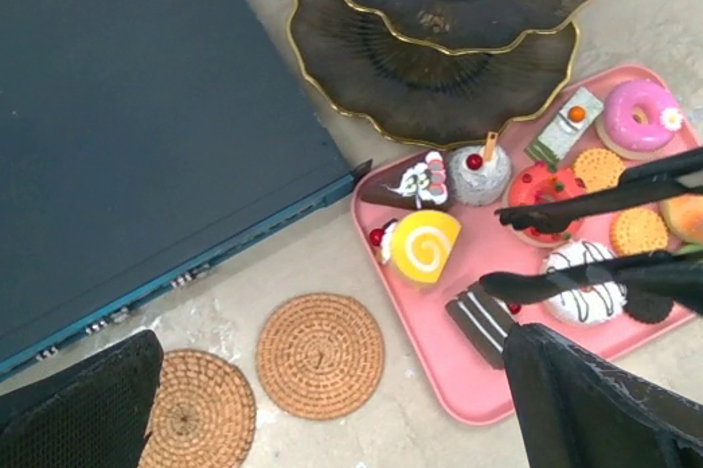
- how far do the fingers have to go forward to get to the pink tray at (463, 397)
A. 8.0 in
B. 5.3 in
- B
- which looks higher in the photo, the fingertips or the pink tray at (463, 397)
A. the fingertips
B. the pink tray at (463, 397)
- A
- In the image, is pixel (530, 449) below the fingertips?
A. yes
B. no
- A
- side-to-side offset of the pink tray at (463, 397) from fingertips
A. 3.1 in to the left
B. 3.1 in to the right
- B
